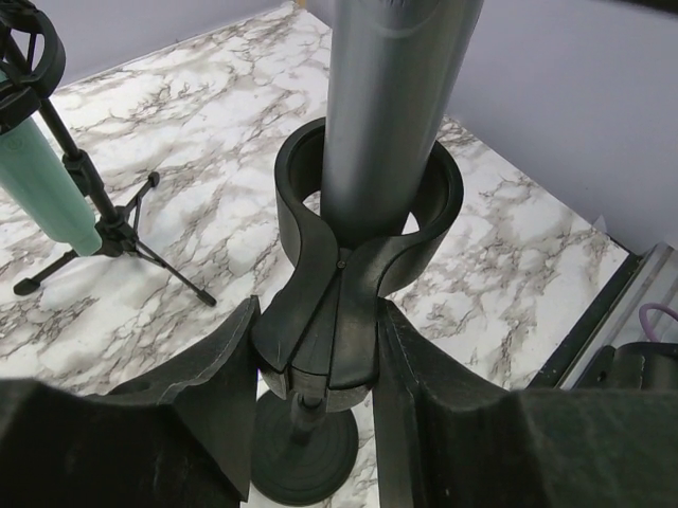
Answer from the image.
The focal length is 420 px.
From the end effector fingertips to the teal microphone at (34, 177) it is 191 millimeters.
